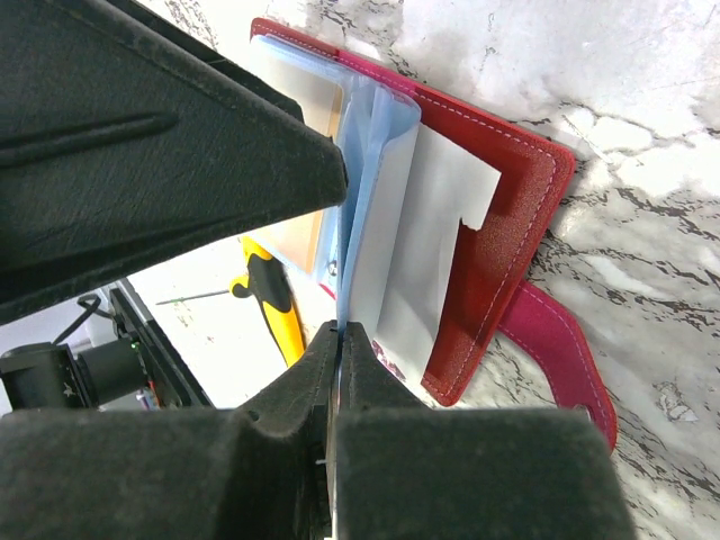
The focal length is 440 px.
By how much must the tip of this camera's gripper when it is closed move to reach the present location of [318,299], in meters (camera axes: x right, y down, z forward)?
(-0.017, -0.006, 0.077)

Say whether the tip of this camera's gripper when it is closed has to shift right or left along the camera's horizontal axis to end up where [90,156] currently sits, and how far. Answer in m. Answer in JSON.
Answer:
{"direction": "left", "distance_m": 0.042}

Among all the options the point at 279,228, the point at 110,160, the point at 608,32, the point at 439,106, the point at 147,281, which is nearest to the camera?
the point at 110,160

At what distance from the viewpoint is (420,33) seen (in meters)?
0.143

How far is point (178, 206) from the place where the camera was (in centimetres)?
8.5

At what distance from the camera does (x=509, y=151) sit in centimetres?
12.5

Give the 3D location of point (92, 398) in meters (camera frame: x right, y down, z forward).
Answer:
(-0.279, 0.129, 0.449)

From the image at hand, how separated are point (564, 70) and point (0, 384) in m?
0.483

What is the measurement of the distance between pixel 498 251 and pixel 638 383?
0.054 meters

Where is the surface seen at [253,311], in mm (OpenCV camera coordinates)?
(-71, 24, 285)

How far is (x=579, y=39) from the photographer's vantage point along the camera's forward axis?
0.111 meters

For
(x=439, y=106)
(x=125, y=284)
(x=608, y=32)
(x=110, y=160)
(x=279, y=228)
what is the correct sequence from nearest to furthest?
(x=110, y=160) → (x=608, y=32) → (x=439, y=106) → (x=279, y=228) → (x=125, y=284)

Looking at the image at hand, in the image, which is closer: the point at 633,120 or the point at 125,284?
the point at 633,120

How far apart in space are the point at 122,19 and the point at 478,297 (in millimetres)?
119

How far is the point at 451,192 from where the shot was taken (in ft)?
0.465

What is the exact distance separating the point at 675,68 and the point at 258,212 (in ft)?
0.323

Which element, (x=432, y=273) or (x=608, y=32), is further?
(x=432, y=273)

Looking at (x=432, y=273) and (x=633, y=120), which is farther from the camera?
(x=432, y=273)

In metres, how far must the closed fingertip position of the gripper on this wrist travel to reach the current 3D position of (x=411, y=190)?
0.053

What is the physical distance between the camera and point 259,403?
0.263 ft

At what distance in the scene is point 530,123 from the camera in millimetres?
125

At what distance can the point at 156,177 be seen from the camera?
0.267 feet

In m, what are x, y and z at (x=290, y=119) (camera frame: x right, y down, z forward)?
(-0.015, -0.031, 0.088)

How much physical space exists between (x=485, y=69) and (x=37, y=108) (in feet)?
0.369

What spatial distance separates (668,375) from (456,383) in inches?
2.70

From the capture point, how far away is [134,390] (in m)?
0.490

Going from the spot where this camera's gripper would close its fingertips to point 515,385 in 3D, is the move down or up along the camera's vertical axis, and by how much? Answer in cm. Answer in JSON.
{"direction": "down", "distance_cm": 2.0}
